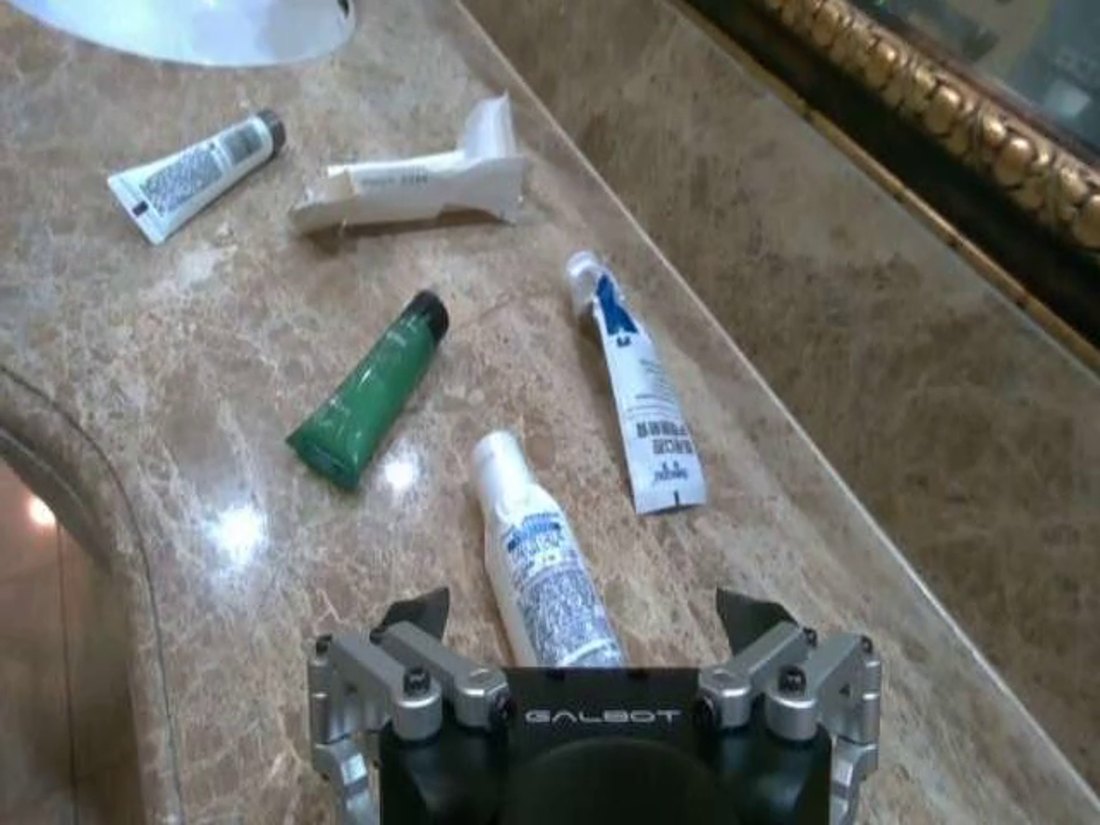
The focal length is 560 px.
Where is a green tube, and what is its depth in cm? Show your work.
Position in the image: (365, 387)
Opposite edges: (315, 470), (447, 323)
Size in pixels = sqrt((447 - 315)^2 + (470 - 323)^2) = 198 px
Physical size: about 9.7 cm
Distance = focal length * physical size / size in pixels = 560 * 9.7 / 198 = 27.4 cm
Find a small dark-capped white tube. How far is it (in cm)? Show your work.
Position in the image: (195, 171)
Opposite edges: (129, 214), (265, 112)
Size in pixels = sqrt((265 - 129)^2 + (214 - 112)^2) = 170 px
Physical size: about 10.4 cm
Distance = focal length * physical size / size in pixels = 560 * 10.4 / 170 = 34.3 cm
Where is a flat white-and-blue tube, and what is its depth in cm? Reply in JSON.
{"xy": [636, 387], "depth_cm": 32.7}
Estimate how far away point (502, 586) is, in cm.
23.8
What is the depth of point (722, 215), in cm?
41.2
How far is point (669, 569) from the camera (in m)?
0.293
